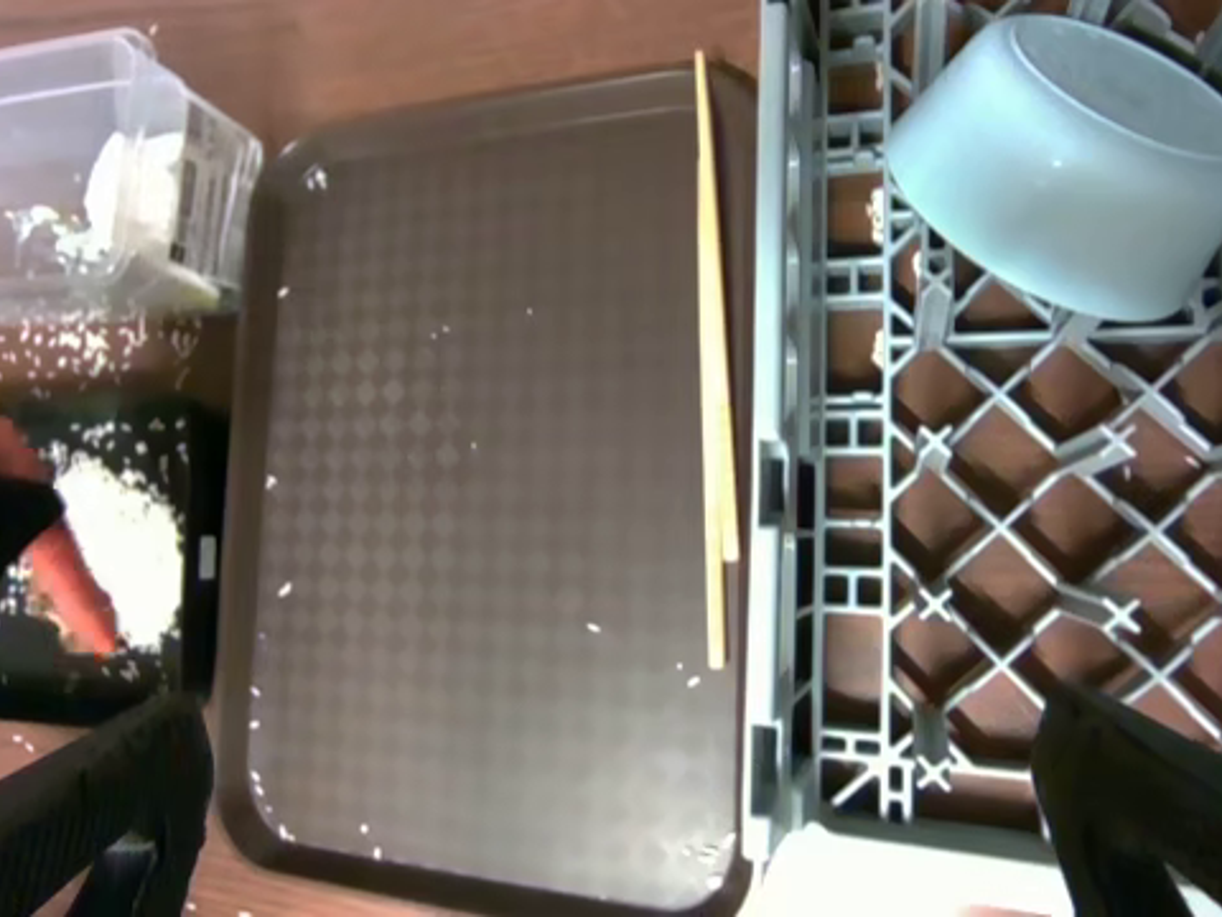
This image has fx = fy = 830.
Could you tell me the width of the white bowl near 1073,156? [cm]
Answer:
Maybe 10.2 centimetres.
